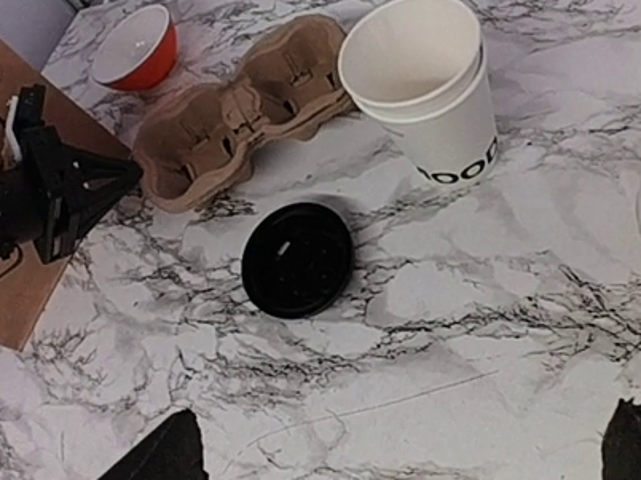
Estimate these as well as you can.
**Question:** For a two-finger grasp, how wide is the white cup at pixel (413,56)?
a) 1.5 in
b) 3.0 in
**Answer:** b

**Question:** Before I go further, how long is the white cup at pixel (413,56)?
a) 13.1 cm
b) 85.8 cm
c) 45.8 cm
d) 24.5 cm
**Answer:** a

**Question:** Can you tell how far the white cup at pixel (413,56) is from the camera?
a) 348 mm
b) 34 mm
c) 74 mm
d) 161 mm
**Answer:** a

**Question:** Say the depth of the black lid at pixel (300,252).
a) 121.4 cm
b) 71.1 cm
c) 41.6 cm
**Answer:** c

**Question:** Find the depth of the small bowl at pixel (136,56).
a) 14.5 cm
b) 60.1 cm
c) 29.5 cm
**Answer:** b

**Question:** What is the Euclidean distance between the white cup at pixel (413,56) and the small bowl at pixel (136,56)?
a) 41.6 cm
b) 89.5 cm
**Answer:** a

